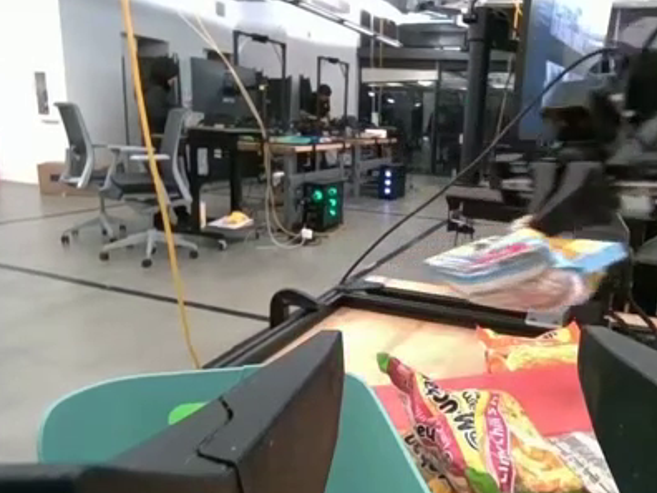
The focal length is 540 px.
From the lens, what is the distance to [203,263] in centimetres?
414.6

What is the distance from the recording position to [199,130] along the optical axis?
4336 mm

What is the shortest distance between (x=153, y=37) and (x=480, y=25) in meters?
5.188

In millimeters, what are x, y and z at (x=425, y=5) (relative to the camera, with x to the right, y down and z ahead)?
(996, -2461, 5409)

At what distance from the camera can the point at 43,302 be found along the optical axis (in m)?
3.293

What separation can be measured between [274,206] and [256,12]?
217.9 cm

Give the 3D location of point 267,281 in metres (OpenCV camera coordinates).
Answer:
(-0.397, 0.237, 3.767)

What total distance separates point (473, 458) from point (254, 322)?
9.185 ft

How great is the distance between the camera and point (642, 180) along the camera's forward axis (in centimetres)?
39.8

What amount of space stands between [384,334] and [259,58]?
5499 mm

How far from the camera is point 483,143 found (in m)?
1.201

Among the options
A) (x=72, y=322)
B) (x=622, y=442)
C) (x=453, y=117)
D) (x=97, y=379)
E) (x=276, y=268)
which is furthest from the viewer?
(x=453, y=117)

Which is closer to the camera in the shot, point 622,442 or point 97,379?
point 622,442

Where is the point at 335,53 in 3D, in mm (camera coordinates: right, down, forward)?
(94, -2028, 5718)

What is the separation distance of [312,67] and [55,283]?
3389mm

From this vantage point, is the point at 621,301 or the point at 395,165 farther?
the point at 395,165

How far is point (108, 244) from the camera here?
4292 mm

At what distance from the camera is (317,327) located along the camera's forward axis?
75.8 cm

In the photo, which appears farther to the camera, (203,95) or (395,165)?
(395,165)

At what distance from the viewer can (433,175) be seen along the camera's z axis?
5696 millimetres

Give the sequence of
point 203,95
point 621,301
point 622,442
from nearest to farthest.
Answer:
point 622,442 → point 621,301 → point 203,95

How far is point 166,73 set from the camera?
15.282 feet

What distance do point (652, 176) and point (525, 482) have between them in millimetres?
255
